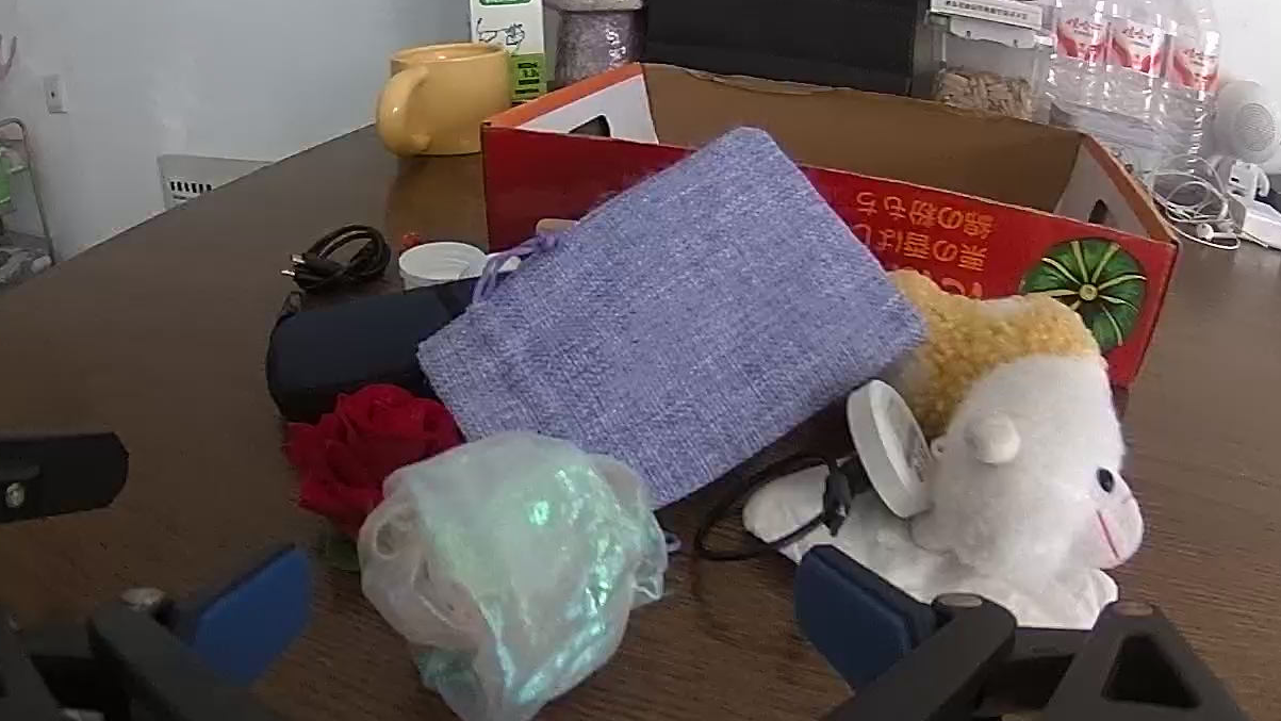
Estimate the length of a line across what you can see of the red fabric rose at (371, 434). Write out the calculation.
Real span ≈ 4.6 cm
Edges: (298, 498), (417, 396)
Apparent span = sqrt((417 - 298)^2 + (498 - 396)^2) = 157 px
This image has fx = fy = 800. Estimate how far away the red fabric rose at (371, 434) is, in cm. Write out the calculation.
Distance from the camera = focal length * real span / apparent span = 800 * 4.6 / 157 = 23.4 cm
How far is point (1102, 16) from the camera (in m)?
0.562
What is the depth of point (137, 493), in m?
0.248
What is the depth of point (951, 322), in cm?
23.3
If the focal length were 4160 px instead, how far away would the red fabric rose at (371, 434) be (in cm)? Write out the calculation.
Distance from the camera = focal length * real span / apparent span = 4160 * 4.6 / 157 = 121.9 cm
